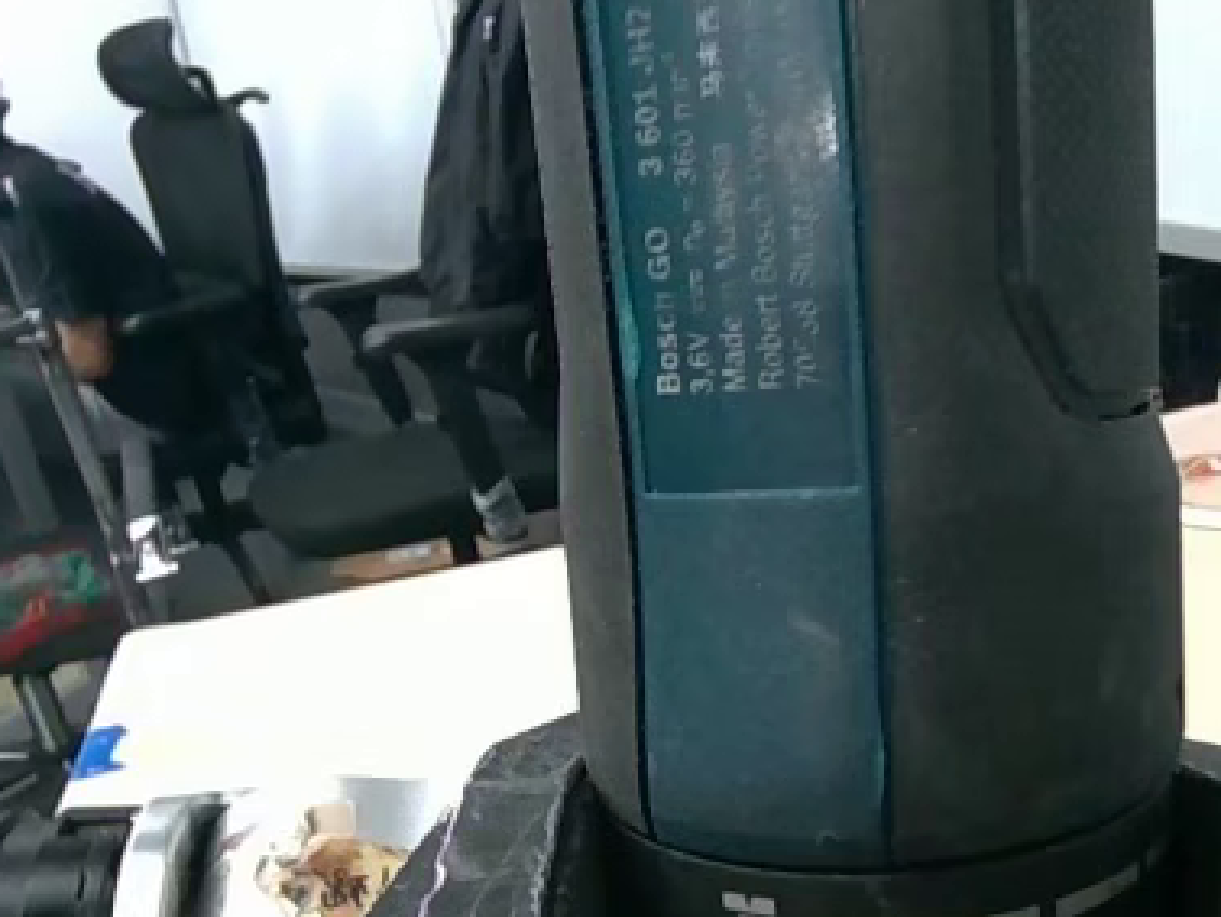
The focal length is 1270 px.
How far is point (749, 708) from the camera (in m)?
0.070
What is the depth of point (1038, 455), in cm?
6.8
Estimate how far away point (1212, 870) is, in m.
0.080
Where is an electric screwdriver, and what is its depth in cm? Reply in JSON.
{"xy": [846, 89], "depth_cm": 6.4}
